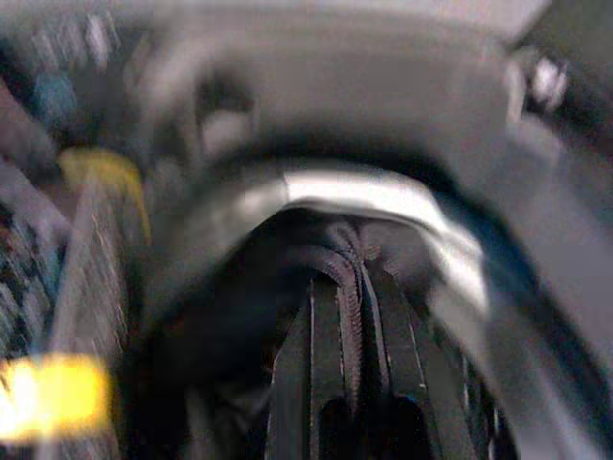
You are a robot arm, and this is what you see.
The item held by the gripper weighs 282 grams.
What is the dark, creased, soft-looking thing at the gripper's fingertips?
A piece of dark fabric
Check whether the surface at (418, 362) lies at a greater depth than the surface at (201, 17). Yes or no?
No
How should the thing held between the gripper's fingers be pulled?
Slowly, so it doesn't snag or tear.
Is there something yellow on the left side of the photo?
Yes, there is something yellow on the left side.
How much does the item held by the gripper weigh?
The item held by the gripper weighs 282 grams.
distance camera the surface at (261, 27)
Around 24.9 centimeters
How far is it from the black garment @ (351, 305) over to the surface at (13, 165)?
Around 16.2 centimeters
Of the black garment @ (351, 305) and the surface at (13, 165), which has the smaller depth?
The black garment @ (351, 305)
